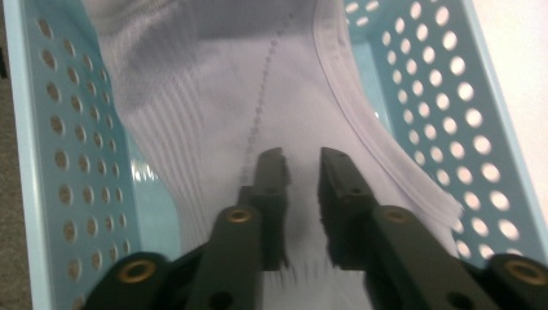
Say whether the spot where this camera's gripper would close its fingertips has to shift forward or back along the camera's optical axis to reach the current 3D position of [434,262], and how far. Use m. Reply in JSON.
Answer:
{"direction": "back", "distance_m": 0.057}

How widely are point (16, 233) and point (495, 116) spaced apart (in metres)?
0.985

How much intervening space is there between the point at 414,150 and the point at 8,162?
94.7 cm

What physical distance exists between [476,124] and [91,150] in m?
0.199

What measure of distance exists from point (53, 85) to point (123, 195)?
71 millimetres

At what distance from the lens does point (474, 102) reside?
0.146 m

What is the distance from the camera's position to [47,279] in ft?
0.317

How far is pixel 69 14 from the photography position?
136 mm

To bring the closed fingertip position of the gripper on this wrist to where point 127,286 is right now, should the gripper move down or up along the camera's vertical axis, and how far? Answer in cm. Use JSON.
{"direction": "down", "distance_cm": 1.8}

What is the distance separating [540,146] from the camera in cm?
23.9

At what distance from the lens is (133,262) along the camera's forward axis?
6.1cm

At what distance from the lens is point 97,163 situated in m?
0.145

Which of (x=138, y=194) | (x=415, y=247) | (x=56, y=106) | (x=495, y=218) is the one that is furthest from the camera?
(x=138, y=194)

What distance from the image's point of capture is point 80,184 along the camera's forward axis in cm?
12.5

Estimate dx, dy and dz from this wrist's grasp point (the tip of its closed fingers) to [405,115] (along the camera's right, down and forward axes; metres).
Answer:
(0.083, -0.035, 0.084)

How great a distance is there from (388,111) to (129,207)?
7.56 inches

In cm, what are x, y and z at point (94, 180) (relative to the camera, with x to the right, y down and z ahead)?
(-8.9, 1.2, 13.8)

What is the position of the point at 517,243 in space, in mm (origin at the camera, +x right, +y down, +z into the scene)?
(121, 44, 138)

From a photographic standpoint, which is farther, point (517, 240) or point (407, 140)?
point (407, 140)

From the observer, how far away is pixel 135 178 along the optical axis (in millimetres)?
182

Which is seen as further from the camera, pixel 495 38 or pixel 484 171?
pixel 495 38

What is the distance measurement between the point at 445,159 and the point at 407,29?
0.087 meters

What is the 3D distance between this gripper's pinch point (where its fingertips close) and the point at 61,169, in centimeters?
9.7

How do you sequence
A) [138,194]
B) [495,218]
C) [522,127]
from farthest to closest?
[522,127] → [138,194] → [495,218]

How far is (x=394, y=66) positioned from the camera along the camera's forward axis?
198mm

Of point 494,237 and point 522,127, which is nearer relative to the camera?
point 494,237

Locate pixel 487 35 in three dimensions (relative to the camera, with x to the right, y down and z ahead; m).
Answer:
(0.191, -0.107, 0.248)
